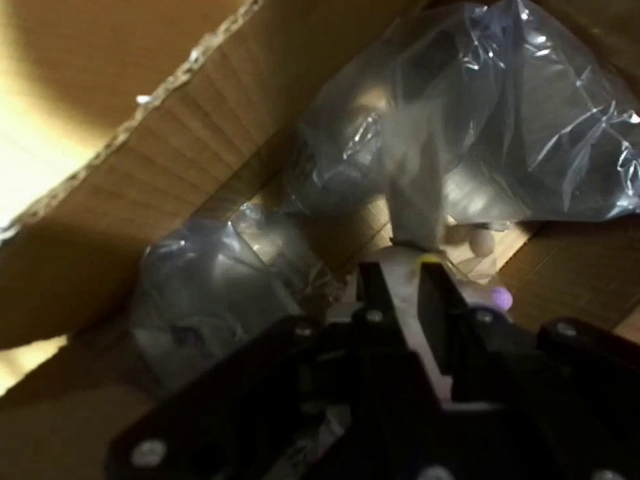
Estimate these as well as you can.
| straight-line distance the point at (127,231) to the black linkage at (241,401) | 3 in |
| farthest of the black linkage at (241,401) and the point at (113,417) | The point at (113,417) |
| foreground pick, the point at (54,248) vs the point at (127,231) | The point at (54,248) |
| larger camera distance the point at (583,130) or the point at (554,341) | The point at (583,130) |
